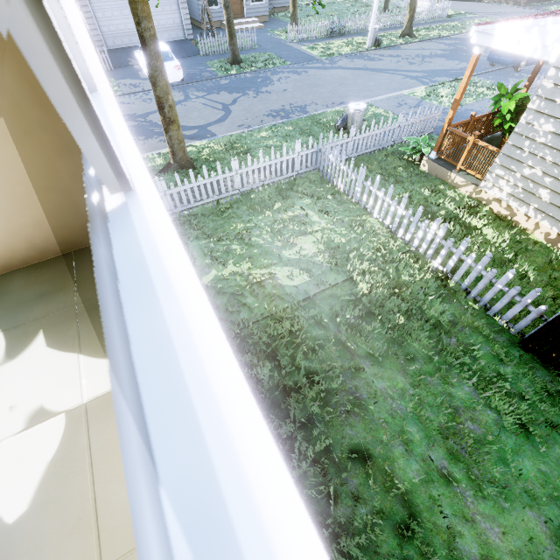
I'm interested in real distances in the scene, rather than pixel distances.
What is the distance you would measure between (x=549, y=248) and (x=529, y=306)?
307cm

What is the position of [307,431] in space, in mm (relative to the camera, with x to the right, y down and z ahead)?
(432, 2378, 4387)

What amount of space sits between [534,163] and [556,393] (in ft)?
16.7

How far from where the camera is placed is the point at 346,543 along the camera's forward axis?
347 cm

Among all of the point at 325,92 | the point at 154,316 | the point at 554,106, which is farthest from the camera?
the point at 325,92

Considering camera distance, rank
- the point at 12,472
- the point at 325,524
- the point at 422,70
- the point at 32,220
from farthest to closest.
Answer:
the point at 422,70 > the point at 325,524 > the point at 32,220 > the point at 12,472

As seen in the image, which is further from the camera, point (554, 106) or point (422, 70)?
point (422, 70)

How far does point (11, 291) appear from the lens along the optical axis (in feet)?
4.52

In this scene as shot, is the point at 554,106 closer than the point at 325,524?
No

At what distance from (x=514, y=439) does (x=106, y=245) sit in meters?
5.93

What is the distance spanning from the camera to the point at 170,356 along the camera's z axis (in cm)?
28

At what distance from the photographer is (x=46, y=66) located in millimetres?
314

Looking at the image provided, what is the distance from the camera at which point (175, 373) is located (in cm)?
27

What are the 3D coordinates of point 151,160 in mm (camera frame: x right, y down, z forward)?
(-4542, -4232, 9922)

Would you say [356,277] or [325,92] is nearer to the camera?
[356,277]

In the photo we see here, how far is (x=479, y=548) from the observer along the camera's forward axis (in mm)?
3502

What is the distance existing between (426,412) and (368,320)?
1864mm

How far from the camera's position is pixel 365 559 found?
3441 millimetres

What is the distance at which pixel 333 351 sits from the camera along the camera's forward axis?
516cm

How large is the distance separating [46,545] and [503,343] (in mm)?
6567

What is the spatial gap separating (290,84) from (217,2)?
1442 centimetres

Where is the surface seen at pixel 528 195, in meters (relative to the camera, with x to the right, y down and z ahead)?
(6.03, -2.05, 6.79)

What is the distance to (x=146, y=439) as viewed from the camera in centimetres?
25
